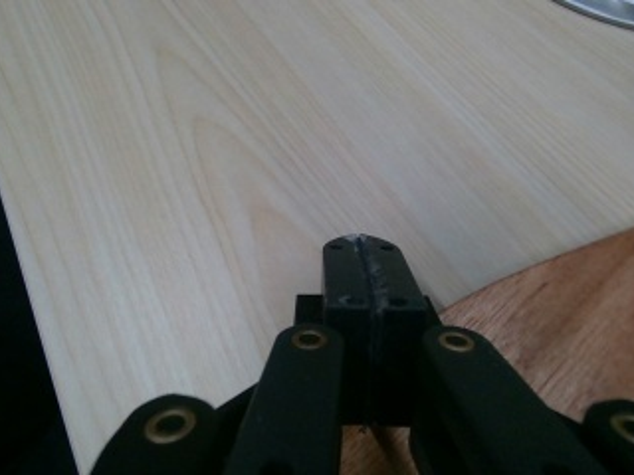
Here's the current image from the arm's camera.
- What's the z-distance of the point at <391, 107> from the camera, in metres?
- 0.142 metres.
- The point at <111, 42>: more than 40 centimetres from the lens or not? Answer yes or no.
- no
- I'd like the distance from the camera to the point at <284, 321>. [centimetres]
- Roughly 11.4 centimetres.
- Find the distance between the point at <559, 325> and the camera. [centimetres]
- It's about 10.7 centimetres away.
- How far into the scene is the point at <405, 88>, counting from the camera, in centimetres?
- Estimated at 14.5 centimetres.
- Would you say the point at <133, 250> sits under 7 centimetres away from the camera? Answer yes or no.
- no
